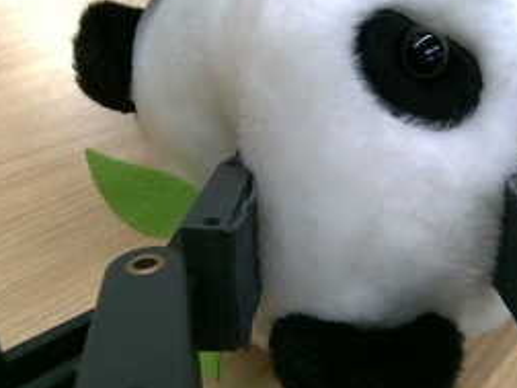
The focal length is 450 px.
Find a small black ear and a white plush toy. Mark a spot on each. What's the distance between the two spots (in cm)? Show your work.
Small black ear: pixel (103, 37), depth ≈ 12.7 cm
White plush toy: pixel (401, 62), depth ≈ 8.7 cm
Difference in the image plane ≈ 8.1 cm
Depth difference = 12.7 - 8.7 = 4.0 cm
Straight-line distance = sqrt(difference in the image plane^2 + depth difference^2) = sqrt(8.1^2 + 4.0^2) = 9.0 cm
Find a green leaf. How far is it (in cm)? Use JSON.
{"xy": [148, 196], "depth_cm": 13.2}
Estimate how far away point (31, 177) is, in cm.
15.8
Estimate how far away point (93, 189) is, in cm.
16.0
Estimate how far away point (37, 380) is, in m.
0.061
